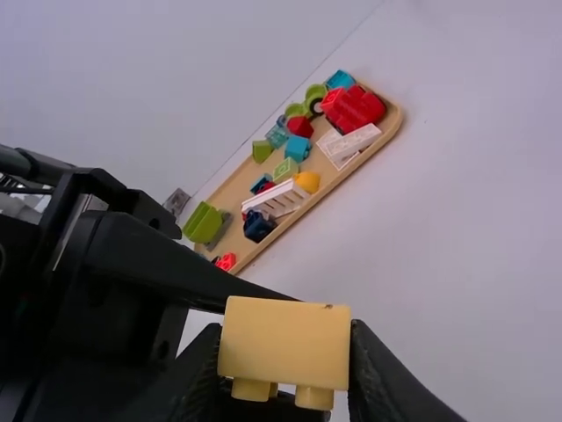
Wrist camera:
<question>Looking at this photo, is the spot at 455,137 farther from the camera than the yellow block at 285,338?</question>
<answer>yes</answer>
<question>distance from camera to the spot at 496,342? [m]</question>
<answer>0.20 meters</answer>
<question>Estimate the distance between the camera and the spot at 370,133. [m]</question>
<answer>0.40 meters</answer>
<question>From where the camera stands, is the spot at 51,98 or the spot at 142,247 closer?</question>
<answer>the spot at 142,247</answer>
